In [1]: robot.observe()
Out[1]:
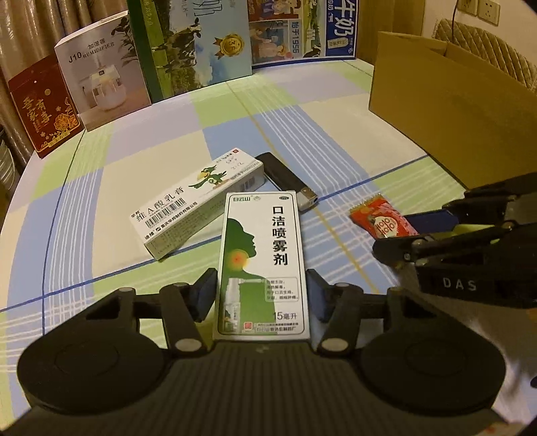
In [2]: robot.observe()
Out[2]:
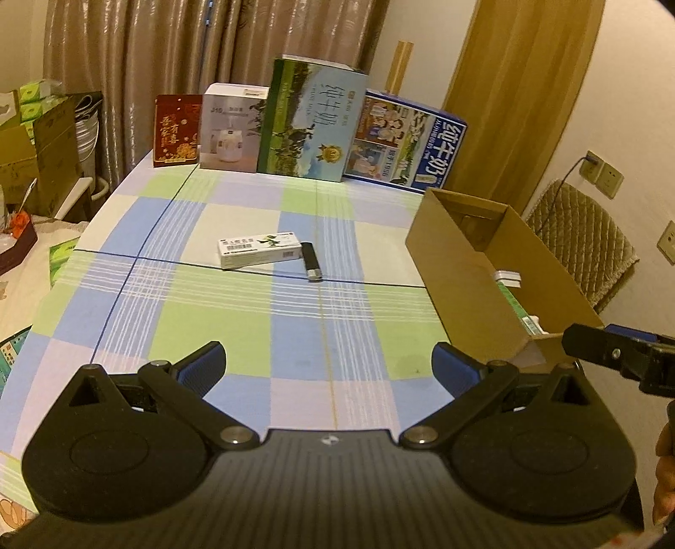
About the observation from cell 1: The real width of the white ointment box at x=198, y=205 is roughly 4.5 centimeters.
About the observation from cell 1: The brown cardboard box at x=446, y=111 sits 21.2 centimeters from the camera.
